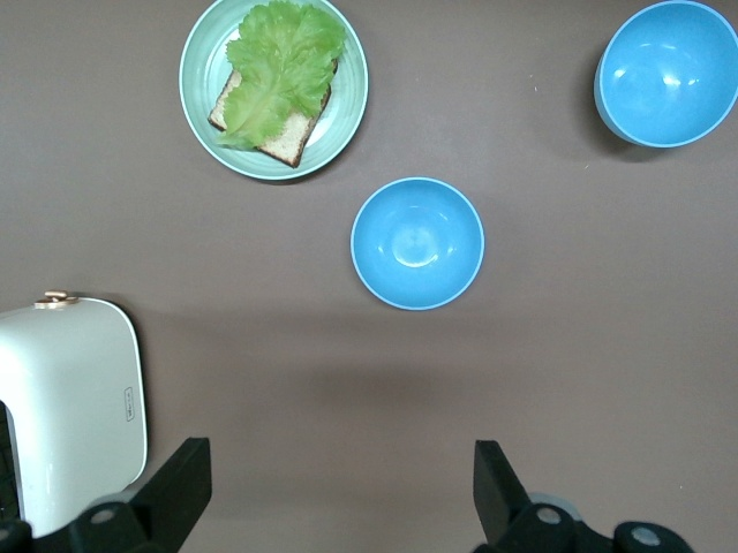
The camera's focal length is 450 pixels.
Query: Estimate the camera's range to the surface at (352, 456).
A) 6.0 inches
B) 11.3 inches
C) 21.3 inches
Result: C
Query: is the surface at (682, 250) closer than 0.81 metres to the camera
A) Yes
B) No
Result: A
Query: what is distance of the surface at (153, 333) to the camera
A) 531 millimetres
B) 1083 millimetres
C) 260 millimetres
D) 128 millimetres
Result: A
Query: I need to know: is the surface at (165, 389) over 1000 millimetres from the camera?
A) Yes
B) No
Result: B
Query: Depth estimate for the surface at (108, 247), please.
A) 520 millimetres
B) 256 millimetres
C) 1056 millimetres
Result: A
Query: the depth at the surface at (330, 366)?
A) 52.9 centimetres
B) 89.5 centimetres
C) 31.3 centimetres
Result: A
